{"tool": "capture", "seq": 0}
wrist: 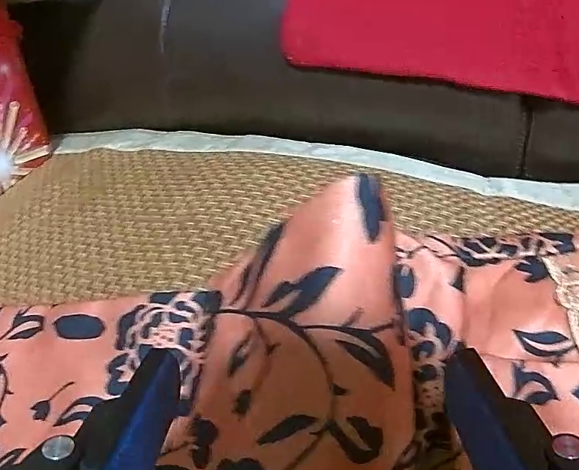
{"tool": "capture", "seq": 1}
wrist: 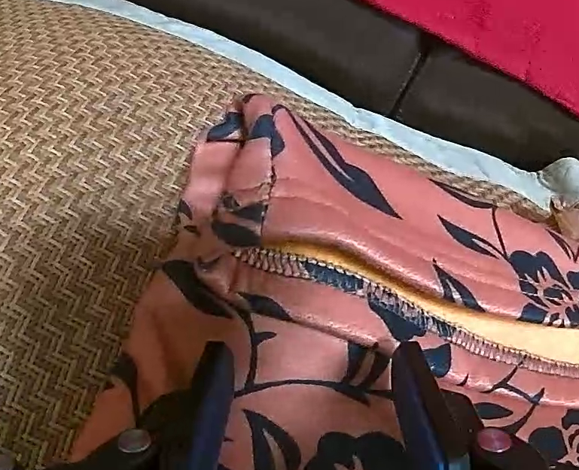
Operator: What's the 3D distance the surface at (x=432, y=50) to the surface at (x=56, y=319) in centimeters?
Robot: 33.3 cm
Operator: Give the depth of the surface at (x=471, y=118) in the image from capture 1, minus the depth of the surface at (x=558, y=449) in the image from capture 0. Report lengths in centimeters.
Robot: 30.9 cm
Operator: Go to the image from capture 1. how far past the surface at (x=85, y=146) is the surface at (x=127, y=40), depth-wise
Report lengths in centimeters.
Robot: 6.3 cm
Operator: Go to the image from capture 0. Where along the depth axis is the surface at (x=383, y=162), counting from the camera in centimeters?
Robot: 37.3 cm
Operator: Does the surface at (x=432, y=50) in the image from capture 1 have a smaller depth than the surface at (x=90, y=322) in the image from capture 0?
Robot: No
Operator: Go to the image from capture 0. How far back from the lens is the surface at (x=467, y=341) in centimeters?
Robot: 21.6 cm
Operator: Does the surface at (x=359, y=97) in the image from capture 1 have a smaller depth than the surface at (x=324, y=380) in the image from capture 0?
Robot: No
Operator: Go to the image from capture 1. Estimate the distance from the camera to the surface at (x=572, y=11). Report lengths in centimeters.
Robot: 31.8 cm
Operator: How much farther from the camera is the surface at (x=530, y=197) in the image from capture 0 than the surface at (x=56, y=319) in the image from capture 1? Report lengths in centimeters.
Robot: 17.1 cm
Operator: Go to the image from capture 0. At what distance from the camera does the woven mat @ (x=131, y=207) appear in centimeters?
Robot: 33.4 cm
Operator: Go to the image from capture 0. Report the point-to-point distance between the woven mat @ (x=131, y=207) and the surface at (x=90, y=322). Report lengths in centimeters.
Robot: 12.2 cm
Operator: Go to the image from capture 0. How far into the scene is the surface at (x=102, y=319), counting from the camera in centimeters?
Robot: 23.2 cm
